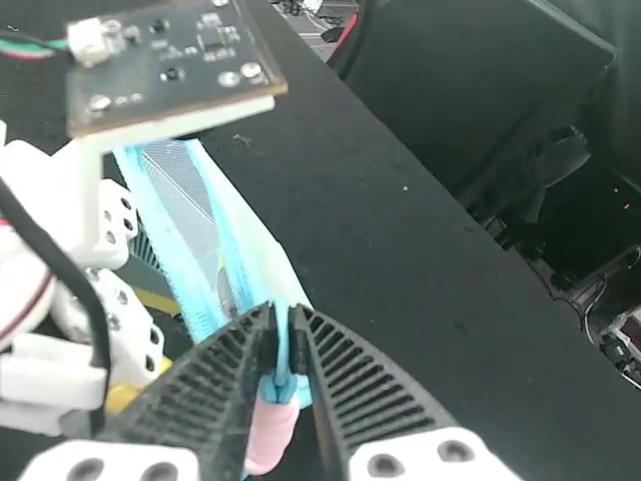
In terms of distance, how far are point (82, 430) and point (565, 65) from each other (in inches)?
26.26

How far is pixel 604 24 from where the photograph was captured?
59.4 cm

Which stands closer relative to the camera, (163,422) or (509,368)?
(163,422)

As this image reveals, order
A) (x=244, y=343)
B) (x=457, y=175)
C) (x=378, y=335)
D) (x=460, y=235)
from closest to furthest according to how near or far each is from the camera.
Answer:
1. (x=244, y=343)
2. (x=378, y=335)
3. (x=460, y=235)
4. (x=457, y=175)

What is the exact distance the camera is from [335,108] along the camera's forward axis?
1.801 feet

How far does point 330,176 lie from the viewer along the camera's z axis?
0.474 meters

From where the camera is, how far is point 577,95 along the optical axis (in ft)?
1.993

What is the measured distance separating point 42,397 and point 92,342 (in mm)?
17

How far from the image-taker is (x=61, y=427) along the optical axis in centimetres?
12.5

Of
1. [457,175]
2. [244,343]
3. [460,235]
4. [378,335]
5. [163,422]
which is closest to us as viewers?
[163,422]

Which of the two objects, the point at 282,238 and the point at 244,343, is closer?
the point at 244,343

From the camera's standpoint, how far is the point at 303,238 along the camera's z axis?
1.350 feet

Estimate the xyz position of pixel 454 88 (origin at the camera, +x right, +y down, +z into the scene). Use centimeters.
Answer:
(21.1, -22.2, 68.9)

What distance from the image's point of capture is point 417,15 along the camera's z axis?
2.184 ft

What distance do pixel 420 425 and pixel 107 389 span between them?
86mm

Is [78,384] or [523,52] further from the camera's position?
[523,52]

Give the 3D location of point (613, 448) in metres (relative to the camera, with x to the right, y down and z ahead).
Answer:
(0.264, 0.188, 0.399)

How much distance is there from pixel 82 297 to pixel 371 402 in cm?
7.7

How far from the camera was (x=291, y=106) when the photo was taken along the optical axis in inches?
20.47

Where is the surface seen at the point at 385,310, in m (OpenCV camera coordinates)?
(0.062, 0.065, 0.397)

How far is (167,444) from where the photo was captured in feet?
0.261

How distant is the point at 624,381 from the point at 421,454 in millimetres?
491

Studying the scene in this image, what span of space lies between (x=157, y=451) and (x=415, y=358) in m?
0.331
